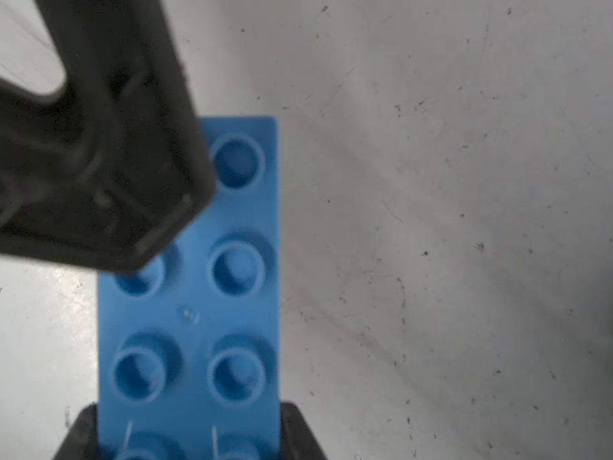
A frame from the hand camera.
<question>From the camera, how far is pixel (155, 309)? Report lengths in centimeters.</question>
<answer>7.4 cm</answer>
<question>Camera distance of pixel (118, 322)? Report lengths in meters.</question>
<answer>0.073 m</answer>
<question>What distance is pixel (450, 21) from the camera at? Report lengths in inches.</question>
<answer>7.3 in</answer>
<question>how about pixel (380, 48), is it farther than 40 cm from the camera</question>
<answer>no</answer>
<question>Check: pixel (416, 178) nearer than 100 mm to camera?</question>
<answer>no</answer>
